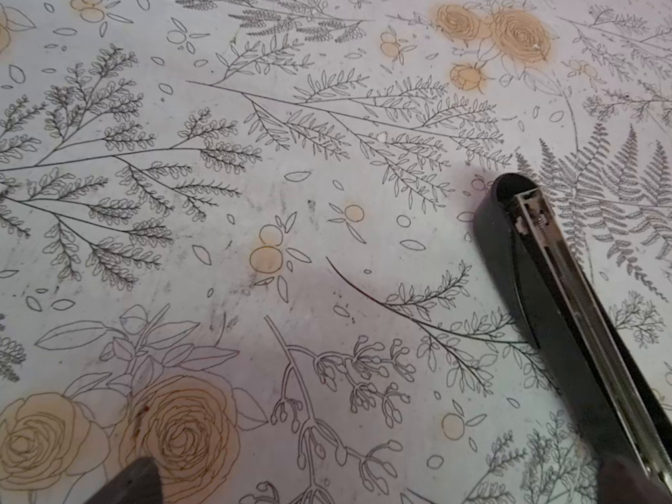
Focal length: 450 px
* **more distant: the spot at pixel <240, 79> or the spot at pixel <536, 416>:** The spot at pixel <240, 79>.
* **the spot at pixel <54, 63> distance from viewpoint:** 0.203 m.
* **depth at the spot at pixel <649, 447>:** 0.151 m.
